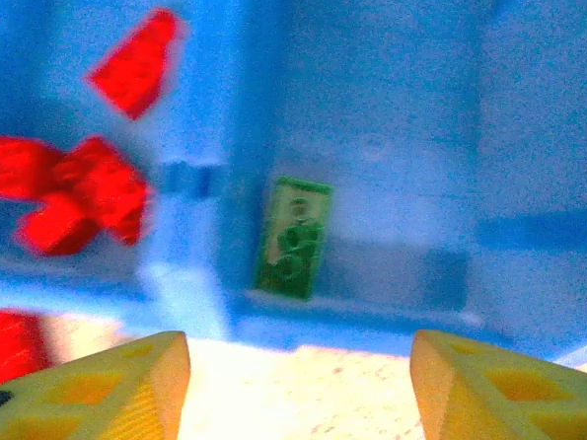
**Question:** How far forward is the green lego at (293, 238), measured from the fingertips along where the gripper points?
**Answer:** Approximately 4.5 inches

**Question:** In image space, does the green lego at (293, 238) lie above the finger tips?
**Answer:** Yes

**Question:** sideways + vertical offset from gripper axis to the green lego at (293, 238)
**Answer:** Left 0.1 inches / down 1.4 inches

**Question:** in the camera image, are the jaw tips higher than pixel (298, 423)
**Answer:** Yes

